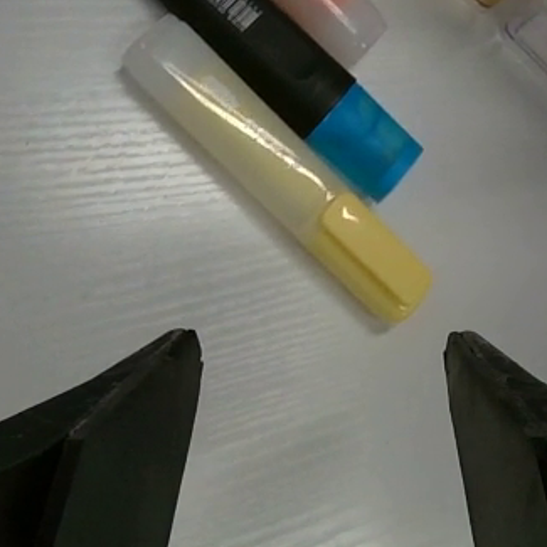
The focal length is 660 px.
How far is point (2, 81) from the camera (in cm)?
18.1
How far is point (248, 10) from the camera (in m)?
0.199
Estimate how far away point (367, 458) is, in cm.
21.2
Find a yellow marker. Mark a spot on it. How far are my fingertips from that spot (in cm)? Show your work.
Where the fingertips would meet: at (320, 344), depth ≈ 14.9 cm
Yellow marker: at (175, 68), depth ≈ 19.1 cm
Ahead = object depth − fingertip depth = 19.1 − 14.9 = 4.2 cm
Right of the fingertips ≈ -4.4 cm
Down from the fingertips ≈ -7.6 cm
Straight-line distance = √(ahead² + right² + down²) = √(4.2² + (-4.4)² + (-7.6)²) = 9.7 cm
